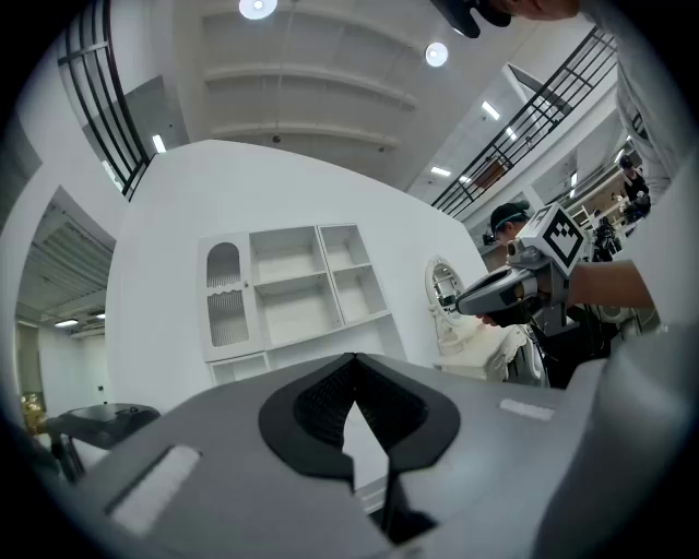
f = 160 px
What's the 3D distance the spot at column 478, row 230 to the spot at column 364, row 306? I need it in metres.
3.98 m.

Check whether the distance from the camera to the spot at column 366, row 295 exceeds 0.5 m. Return a boolean.
True

Find the distance between the spot at column 281, row 300 and the camera. I need it in metres.
0.98 m.

How much distance lies between the spot at column 430, row 258 and the spot at column 387, row 143, point to point? I need it in metres.
4.37 m.

What depth would a depth sensor at the camera report for the spot at column 430, row 258? I need it in metres.
1.55 m.

Say whether the spot at column 434, row 308 sits closer to the lens than the spot at column 387, row 143 does. Return a boolean.
True

Depth order question: does the spot at column 478, row 230 come after the spot at column 364, row 306 going away from the camera? Return a boolean.
True

